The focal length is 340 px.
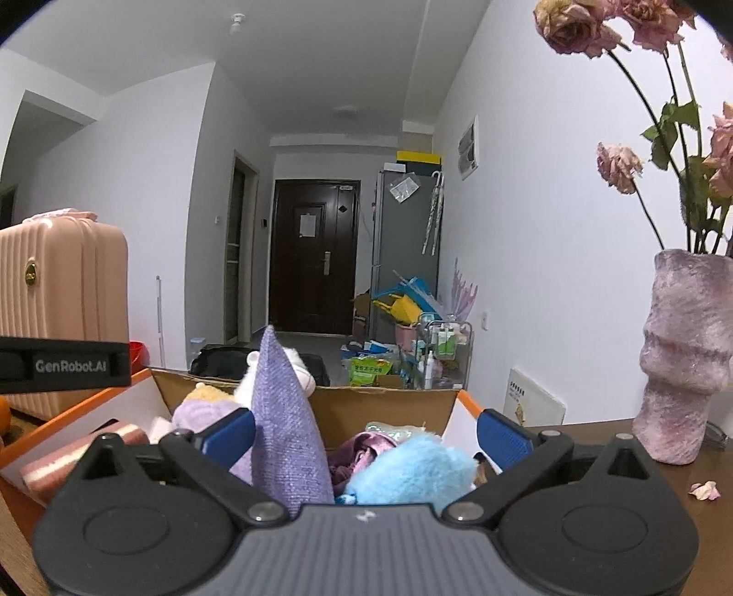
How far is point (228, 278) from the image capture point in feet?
11.063

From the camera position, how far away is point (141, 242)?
2215mm

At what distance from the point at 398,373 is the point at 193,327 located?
167.4 cm

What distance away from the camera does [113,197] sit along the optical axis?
6.978 ft

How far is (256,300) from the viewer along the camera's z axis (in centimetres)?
409.2

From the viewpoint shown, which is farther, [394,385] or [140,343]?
[140,343]

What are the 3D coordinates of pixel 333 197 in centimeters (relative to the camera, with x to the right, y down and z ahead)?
(-45.8, -177.9, 430.3)

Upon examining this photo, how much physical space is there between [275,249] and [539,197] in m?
3.899

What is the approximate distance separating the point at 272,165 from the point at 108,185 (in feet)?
7.989

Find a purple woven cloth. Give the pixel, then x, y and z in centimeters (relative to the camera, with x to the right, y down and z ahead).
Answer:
(283, 413), at (-4.1, 4.0, 16.0)

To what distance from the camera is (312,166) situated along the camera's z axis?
4.166m

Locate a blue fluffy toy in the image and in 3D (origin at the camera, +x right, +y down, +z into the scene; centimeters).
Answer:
(412, 467), at (2.2, 6.8, 15.9)

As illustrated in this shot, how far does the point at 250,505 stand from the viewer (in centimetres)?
5.7

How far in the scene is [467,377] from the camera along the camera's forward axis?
1.809m

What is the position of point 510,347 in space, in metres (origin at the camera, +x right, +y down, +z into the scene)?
(0.576, 0.066, 1.299)

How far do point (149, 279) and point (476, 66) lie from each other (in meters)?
2.784

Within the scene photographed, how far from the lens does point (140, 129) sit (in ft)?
6.674

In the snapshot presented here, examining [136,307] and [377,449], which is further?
[136,307]

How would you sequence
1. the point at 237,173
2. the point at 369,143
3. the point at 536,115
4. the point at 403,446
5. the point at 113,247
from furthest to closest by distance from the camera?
the point at 369,143
the point at 237,173
the point at 536,115
the point at 113,247
the point at 403,446
